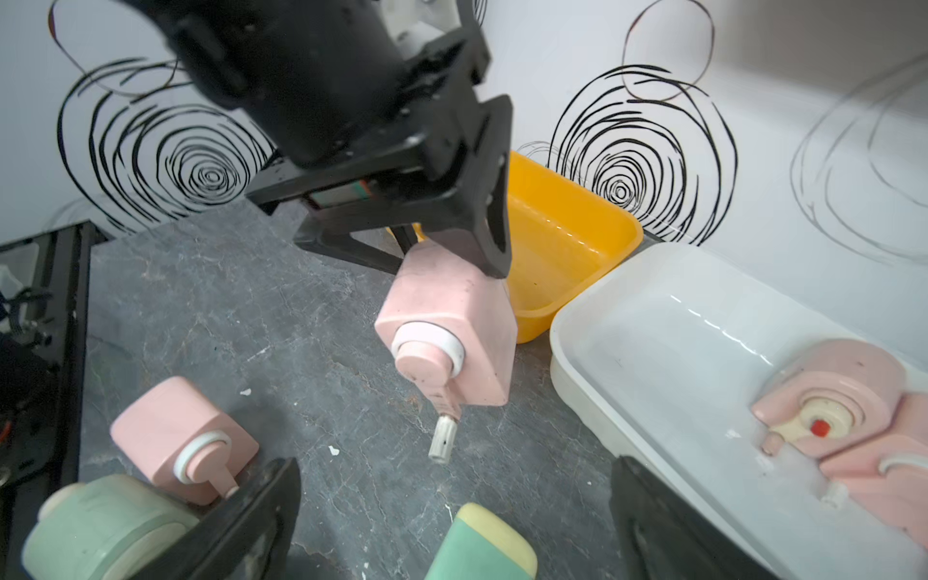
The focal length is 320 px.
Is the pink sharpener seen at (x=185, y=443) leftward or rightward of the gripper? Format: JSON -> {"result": "left"}
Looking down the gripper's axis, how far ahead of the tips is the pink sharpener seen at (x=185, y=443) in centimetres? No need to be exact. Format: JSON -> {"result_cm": 9}
